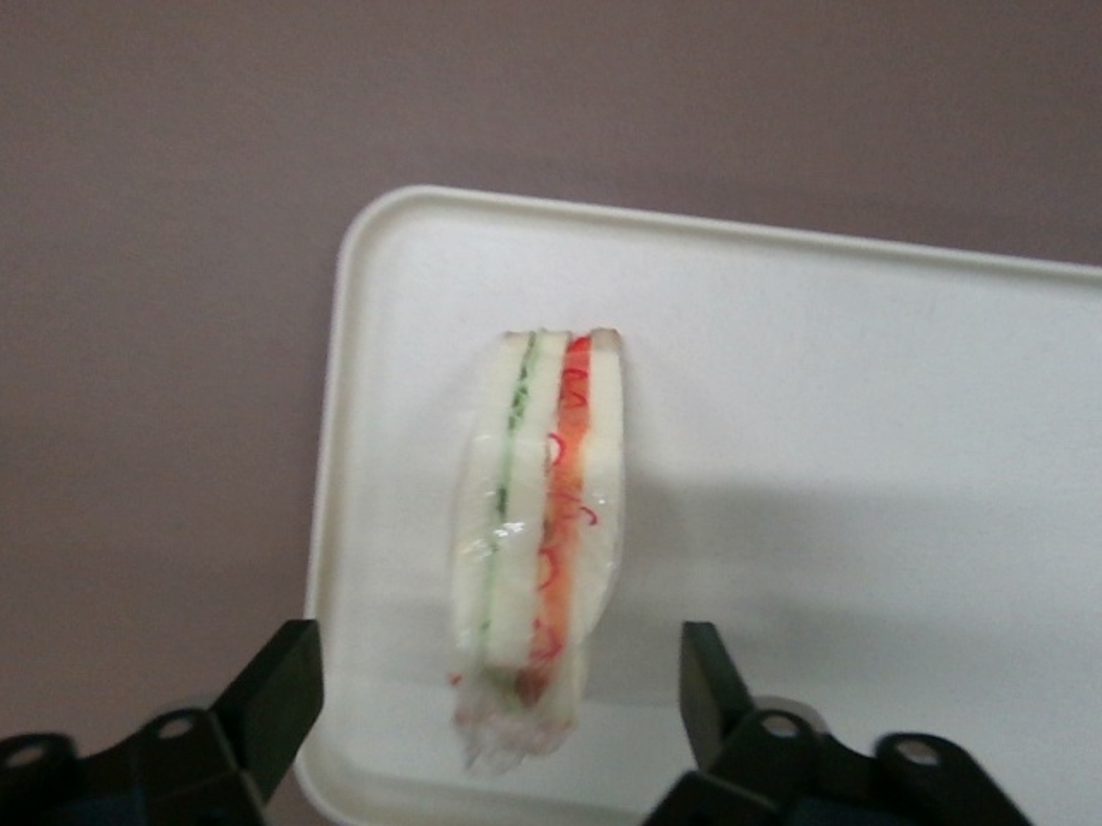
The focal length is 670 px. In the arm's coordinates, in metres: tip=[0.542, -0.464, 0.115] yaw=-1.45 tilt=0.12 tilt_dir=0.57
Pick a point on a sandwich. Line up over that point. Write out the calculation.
Sandwich: at (531, 551)
Spot straight below the gripper: (515, 607)
Offset right in the image: about 0.005 m
Offset up in the image: about 0.015 m
Image right, in the arm's axes = (cos(yaw), sin(yaw)) = (cos(-1.45), sin(-1.45)) = (0.121, -0.993)
Image up, in the arm's axes = (-sin(yaw), cos(yaw)) = (0.993, 0.121)
Move = offset right * image right + offset up * image up = 0.005 * (0.121, -0.993) + 0.015 * (0.993, 0.121) = (0.015, -0.003) m
New position = tip + move = (0.542, -0.464) + (0.015, -0.003) = (0.557, -0.467) m
Length of the move = sqrt(0.015^2 + (-0.003)^2) = 0.015 m
Lined up before the move (within 0.02 m)? 0.015 < 0.02, so yes
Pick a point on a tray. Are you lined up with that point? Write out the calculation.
Tray: at (861, 448)
Spot straight below the gripper: (515, 607)
Offset right in the image: about 0.129 m
Offset up in the image: about 0.035 m
Image right, in the arm's axes = (cos(yaw), sin(yaw)) = (cos(-1.45), sin(-1.45)) = (0.121, -0.993)
Image up, in the arm's axes = (-sin(yaw), cos(yaw)) = (0.993, 0.121)
Move = offset right * image right + offset up * image up = 0.129 * (0.121, -0.993) + 0.035 * (0.993, 0.121) = (0.050, -0.124) m
New position = tip + move = (0.542, -0.464) + (0.050, -0.124) = (0.592, -0.588) m
Length of the move = sqrt(0.050^2 + (-0.124)^2) = 0.134 m
Lined up (within 0.02 m)? 0.134 >= 0.02, so no
